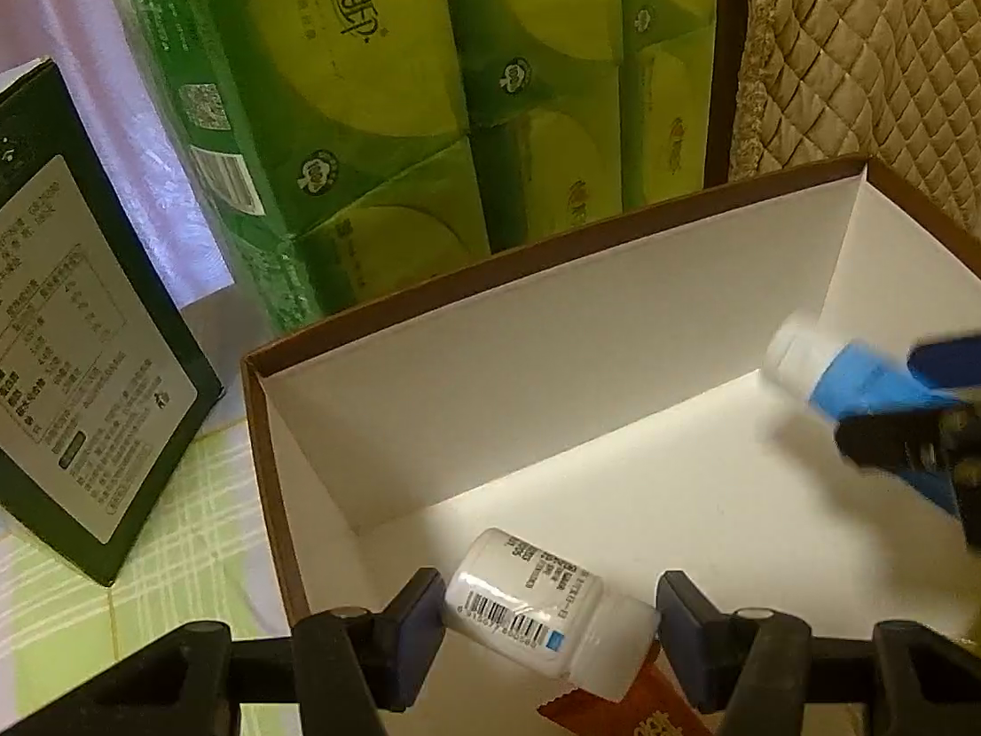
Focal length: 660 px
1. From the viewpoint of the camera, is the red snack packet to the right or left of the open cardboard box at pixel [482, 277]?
right
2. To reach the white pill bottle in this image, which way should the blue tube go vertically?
down
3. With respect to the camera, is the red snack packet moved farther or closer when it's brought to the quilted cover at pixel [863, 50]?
farther
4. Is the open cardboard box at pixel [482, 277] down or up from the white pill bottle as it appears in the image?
up
